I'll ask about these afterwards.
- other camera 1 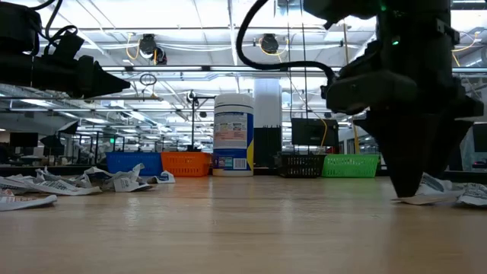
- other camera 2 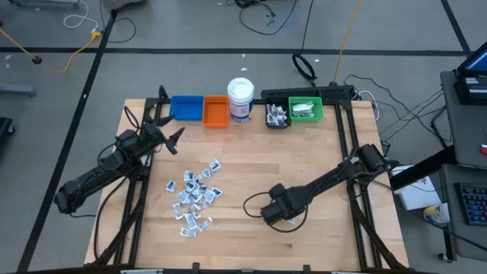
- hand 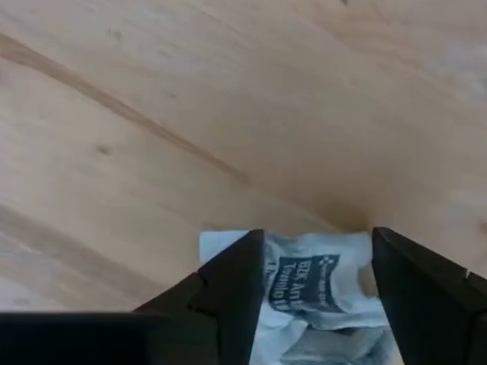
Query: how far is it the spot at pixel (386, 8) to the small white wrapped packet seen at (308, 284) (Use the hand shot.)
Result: 8.1 centimetres
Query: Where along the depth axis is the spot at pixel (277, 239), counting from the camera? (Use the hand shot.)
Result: 10.7 centimetres
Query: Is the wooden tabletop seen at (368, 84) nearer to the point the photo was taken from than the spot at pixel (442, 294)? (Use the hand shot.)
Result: No
